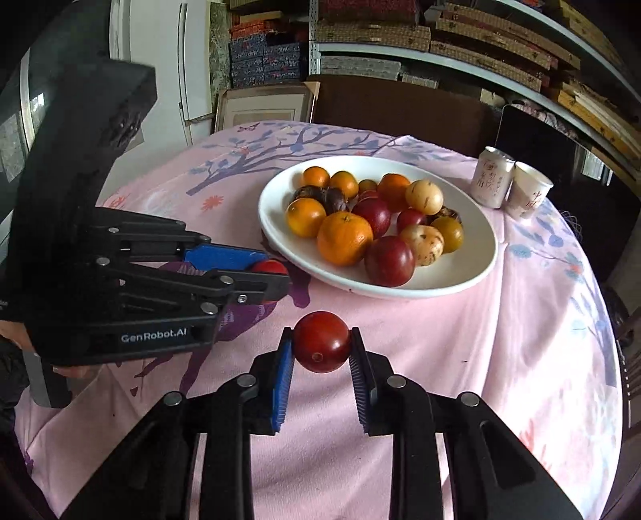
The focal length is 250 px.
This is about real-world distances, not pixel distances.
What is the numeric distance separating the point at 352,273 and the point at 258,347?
0.095 m

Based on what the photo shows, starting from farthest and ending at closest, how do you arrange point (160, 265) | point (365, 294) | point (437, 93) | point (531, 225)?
1. point (437, 93)
2. point (531, 225)
3. point (160, 265)
4. point (365, 294)

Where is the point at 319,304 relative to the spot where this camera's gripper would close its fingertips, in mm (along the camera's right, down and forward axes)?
(-4, -12, 66)

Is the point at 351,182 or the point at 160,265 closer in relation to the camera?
the point at 160,265

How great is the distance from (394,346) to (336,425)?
7.1 cm

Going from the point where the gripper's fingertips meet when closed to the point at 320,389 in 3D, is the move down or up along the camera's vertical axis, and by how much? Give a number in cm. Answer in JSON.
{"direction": "down", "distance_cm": 3.9}

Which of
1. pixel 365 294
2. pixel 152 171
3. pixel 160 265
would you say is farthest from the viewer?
pixel 152 171

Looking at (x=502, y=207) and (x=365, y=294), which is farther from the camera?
(x=502, y=207)

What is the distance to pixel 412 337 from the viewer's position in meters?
0.174

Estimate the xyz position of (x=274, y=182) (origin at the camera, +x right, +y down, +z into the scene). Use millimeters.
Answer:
(-54, -103, 263)

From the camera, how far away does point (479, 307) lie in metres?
0.190

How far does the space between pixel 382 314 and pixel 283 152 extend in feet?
1.199

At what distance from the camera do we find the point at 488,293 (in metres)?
0.201

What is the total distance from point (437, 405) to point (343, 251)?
13.8 cm

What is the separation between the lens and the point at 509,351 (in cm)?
15.6

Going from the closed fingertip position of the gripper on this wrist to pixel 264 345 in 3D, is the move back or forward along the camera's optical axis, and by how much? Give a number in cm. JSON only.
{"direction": "forward", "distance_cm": 4.0}

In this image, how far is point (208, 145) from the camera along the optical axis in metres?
0.472

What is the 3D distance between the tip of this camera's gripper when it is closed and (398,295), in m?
0.059

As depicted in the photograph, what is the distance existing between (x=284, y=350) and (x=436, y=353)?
12.2 cm

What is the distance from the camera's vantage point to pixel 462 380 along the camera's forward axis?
0.144 metres

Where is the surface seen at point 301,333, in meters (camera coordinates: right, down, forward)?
(-0.009, 0.028, 0.111)

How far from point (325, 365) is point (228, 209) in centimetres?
24.8

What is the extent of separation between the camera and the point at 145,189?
0.338 meters

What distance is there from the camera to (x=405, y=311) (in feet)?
0.625

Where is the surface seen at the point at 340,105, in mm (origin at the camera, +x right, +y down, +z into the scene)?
(86, -806, 984)

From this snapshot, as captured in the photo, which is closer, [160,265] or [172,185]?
[160,265]

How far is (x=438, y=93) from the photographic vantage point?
0.765 meters
